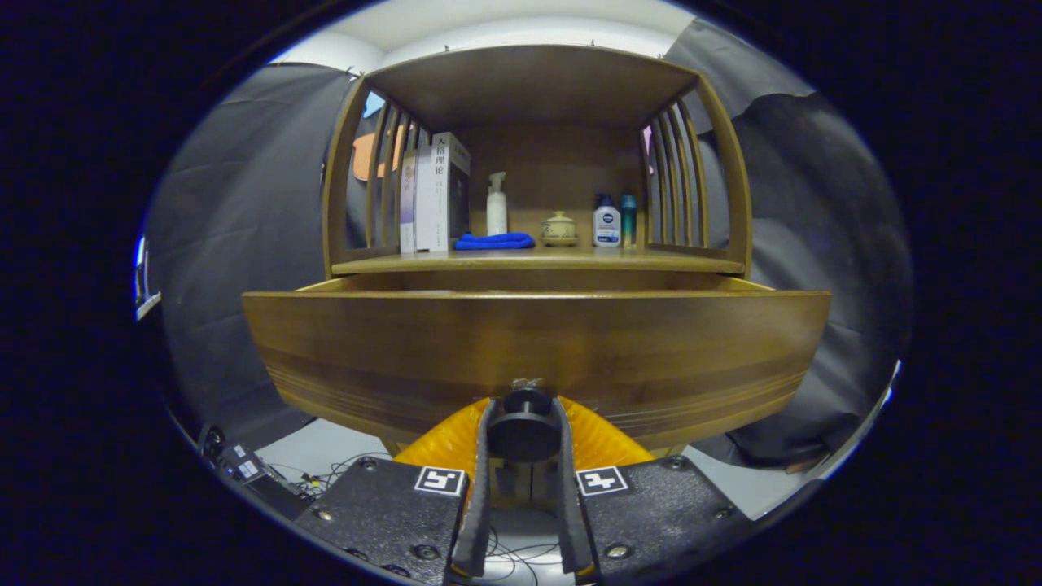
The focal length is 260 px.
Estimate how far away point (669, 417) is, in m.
0.150
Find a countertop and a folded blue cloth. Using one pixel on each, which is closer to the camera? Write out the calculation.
Countertop: pixel (692, 263), depth ≈ 26.1 cm
Folded blue cloth: pixel (494, 241), depth ≈ 46.5 cm
Comparison: 26.1 < 46.5
Closer: countertop
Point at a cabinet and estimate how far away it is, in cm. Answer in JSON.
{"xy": [537, 155], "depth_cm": 55.3}
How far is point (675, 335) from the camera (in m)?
0.136
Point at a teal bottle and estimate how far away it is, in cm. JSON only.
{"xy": [628, 216], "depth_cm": 55.9}
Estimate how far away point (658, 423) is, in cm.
15.0
